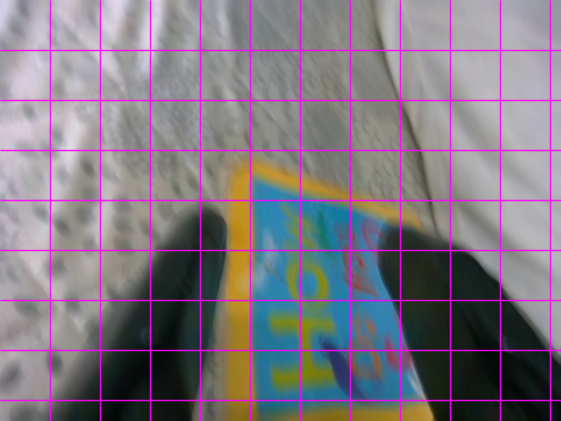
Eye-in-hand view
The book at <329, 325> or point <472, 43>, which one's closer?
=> the book at <329, 325>
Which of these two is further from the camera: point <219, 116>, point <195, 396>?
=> point <219, 116>
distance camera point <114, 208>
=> 18.8 cm
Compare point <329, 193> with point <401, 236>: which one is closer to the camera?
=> point <401, 236>
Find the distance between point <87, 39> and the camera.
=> 23.3 cm
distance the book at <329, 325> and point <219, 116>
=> 16.2 cm
